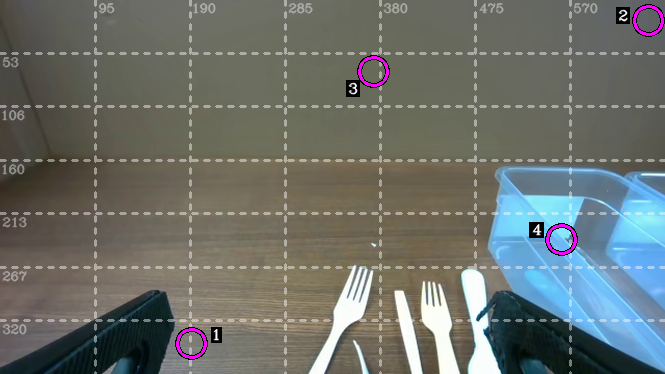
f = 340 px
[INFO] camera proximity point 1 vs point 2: Point 1
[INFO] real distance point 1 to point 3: 18.1 in
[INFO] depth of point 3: 21.8 in
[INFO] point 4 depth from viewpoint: 10.2 in
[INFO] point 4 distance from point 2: 19.5 in
